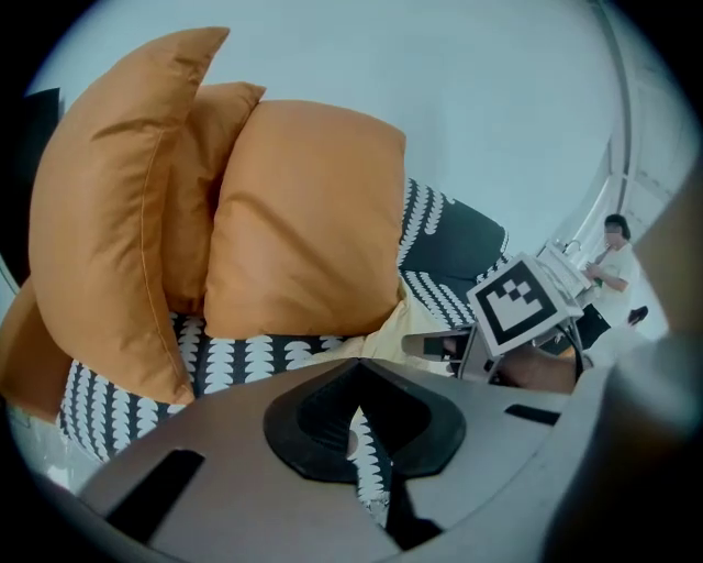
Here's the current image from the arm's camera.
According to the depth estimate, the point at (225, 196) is 203 mm from the camera.
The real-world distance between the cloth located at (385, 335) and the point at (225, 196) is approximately 337 mm.
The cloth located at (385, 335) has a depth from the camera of 259 mm.
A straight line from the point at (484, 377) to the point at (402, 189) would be 363 mm long.
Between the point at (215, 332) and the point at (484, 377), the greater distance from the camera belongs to the point at (215, 332).
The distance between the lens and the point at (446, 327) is 421 mm.
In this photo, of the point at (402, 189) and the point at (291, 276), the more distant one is the point at (402, 189).
